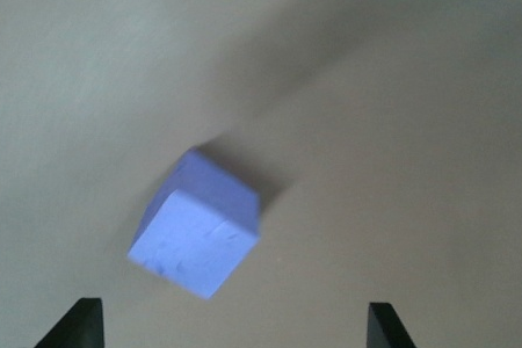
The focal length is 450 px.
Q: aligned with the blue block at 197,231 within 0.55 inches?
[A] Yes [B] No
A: [B]
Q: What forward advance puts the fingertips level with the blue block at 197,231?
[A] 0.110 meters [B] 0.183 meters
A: [A]
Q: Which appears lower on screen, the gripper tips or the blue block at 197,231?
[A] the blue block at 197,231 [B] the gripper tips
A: [B]
